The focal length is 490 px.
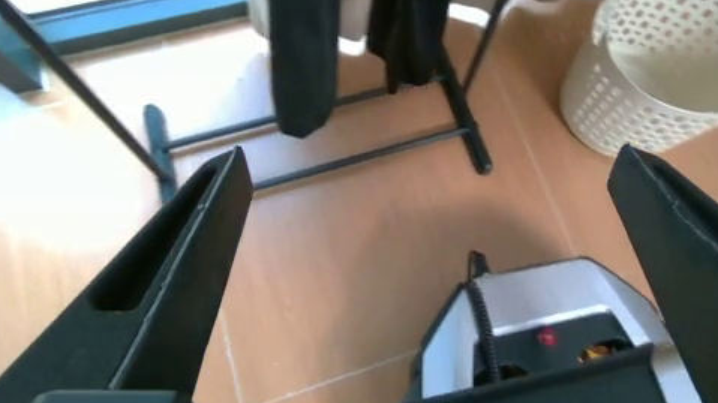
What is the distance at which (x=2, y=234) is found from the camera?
1214 mm

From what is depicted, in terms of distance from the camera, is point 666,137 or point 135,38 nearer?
point 666,137

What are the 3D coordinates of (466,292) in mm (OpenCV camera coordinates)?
(202, 170, 903)

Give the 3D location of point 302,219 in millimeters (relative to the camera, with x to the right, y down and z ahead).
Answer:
(-136, 42, 1200)

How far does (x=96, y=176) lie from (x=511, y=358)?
1059mm

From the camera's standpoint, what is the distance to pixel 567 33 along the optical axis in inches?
53.66

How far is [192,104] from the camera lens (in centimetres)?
129.8

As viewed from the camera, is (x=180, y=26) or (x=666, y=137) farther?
(x=180, y=26)

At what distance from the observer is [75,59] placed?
52.59 inches

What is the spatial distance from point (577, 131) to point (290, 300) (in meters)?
0.840

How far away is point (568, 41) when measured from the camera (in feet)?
4.449

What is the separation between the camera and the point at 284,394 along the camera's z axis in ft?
3.540

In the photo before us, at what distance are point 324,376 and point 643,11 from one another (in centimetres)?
116.4

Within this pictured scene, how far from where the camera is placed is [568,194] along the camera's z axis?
1214 mm

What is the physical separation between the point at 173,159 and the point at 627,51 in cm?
122.9

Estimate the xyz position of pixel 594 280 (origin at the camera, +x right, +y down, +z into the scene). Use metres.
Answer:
(0.447, 0.151, 0.898)

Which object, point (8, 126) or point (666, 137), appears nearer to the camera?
point (666, 137)

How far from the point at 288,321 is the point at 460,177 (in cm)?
54.4

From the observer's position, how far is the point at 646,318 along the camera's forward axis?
86.5cm

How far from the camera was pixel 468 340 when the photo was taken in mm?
863

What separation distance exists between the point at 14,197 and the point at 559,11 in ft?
5.061
